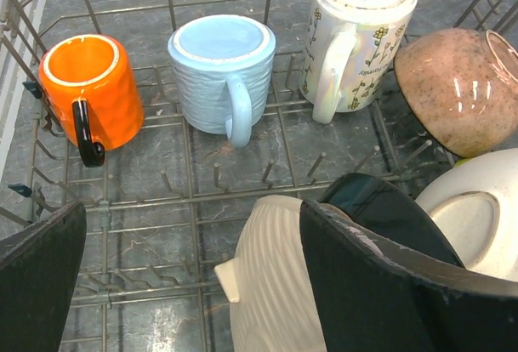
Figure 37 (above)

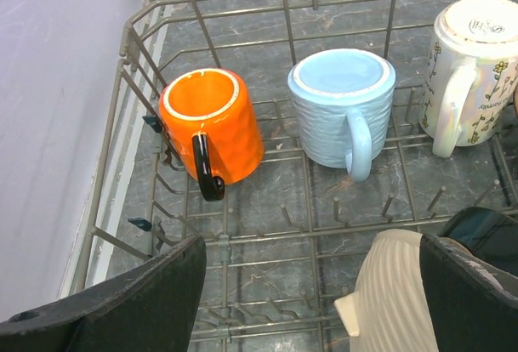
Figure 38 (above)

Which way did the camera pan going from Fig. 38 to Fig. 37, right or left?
right
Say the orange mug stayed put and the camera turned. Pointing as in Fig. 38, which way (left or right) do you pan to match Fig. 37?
right
